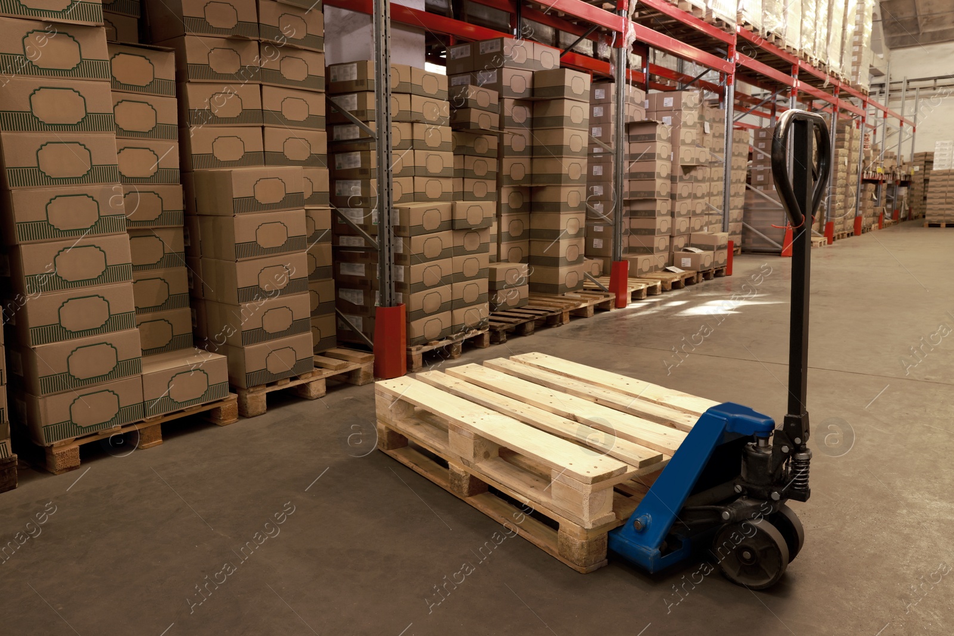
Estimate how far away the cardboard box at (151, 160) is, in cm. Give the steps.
Edges: (117, 160), (179, 160)
Actual size ≈ 37.6 cm
Apparent size = 179 − 117 = 62 px
Focal length ≈ 690 px
Depth = focal length × actual size ÷ apparent size = 690 × 37.6 ÷ 62 = 418.5 cm
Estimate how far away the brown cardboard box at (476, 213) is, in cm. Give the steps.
Edges: (452, 215), (495, 215)
Actual size ≈ 36.3 cm
Apparent size = 495 − 452 = 43 px
Depth = focal length × actual size ÷ apparent size = 690 × 36.3 ÷ 43 = 582.5 cm
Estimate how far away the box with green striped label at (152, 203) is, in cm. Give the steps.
Edges: (124, 206), (183, 206)
Actual size ≈ 36.0 cm
Apparent size = 183 − 124 = 59 px
Depth = focal length × actual size ÷ apparent size = 690 × 36.0 ÷ 59 = 421.0 cm
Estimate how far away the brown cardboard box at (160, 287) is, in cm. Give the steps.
Edges: (133, 293), (188, 286)
Actual size ≈ 34.6 cm
Apparent size = √((188 − 133)² + (293 − 286)²) = 55 px
Depth = focal length × actual size ÷ apparent size = 690 × 34.6 ÷ 55 = 434.1 cm
